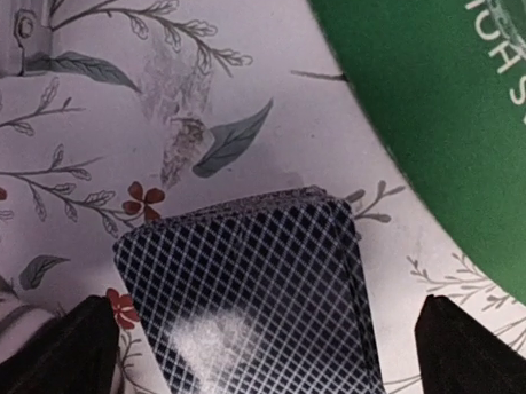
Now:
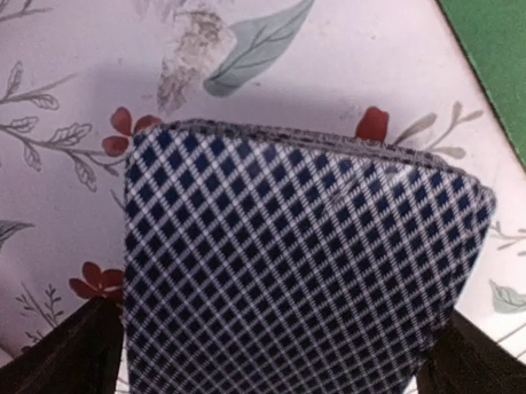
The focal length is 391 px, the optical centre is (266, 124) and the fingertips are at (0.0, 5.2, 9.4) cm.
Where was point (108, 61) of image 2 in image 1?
[126, 149]
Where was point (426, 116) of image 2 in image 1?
[356, 192]
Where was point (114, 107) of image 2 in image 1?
[130, 181]
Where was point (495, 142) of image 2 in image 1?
[417, 209]
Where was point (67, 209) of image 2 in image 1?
[96, 249]
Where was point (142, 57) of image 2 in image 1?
[150, 148]
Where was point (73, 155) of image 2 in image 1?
[101, 212]
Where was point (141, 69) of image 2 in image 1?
[149, 156]
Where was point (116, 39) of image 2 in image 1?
[131, 134]
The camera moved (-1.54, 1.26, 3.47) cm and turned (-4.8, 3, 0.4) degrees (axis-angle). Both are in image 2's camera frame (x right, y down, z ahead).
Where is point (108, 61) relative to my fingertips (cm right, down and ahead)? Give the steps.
Same point in image 1: (126, 149)
Lens distortion: too large to triangulate
Depth ~ 8.1 cm
Right of the camera ~ -3.5 cm
Down from the camera ~ -1.4 cm
Offset = (right, down, depth) - fingertips = (-3.5, -1.4, 8.1) - (0.0, 5.2, 9.4) = (-3.5, -6.6, -1.3) cm
Would closing now pinch that exact spot? no
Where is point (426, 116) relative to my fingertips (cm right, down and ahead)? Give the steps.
Same point in image 1: (356, 192)
Lens distortion: small
Corrected for the turn = (356, 192) rotated by (4.8, -3, -0.4) degrees = (334, 158)
Parallax in x = 334 - 426 = -92 px
Pixels from centre = 334 - 266 = 68 px
Depth = (focal length * move right - pixels from centre * move ahead) / parallax = (391 * (-1.54) - 68 * 3.47) / (-92) = (-602.14 - 235.96) / (-92) = -838.1 / (-92) = 9.1 cm
Right of the camera ~ 4.0 cm
Down from the camera ~ -0.2 cm
Offset = (right, down, depth) - fingertips = (4.0, -0.2, 9.1) - (0.0, 5.2, 9.4) = (4.0, -5.4, -0.3) cm
Would closing now pinch that exact spot? no
